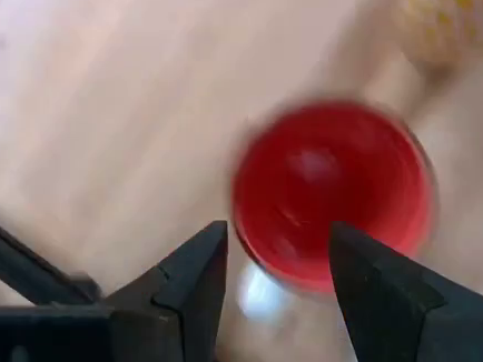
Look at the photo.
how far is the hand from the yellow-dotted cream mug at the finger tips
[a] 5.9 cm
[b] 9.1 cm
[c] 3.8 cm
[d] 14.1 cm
d
